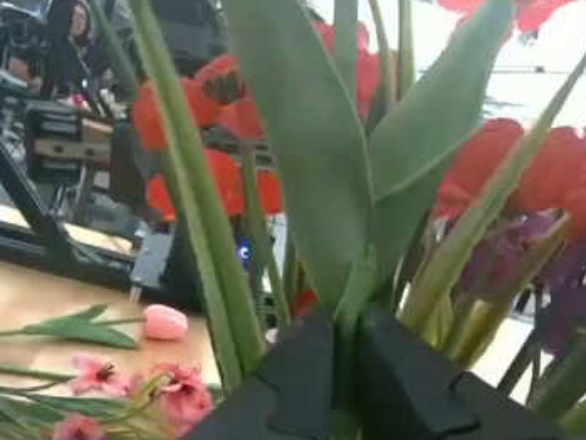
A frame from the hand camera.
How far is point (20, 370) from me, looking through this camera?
It's about 410 millimetres away.
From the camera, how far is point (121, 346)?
That's 490 millimetres.
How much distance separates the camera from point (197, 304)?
Looks like 606 millimetres.
